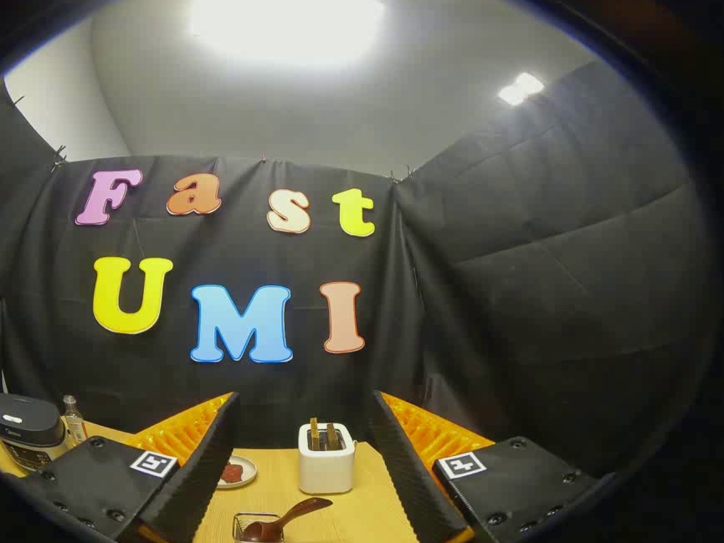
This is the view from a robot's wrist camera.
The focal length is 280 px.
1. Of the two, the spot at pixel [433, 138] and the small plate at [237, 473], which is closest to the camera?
The small plate at [237, 473]
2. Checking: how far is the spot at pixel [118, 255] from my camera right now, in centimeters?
About 69 centimeters
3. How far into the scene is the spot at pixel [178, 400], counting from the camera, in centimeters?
About 64 centimeters
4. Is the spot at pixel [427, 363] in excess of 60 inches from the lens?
No
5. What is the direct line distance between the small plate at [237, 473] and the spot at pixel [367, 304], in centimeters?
About 84 centimeters
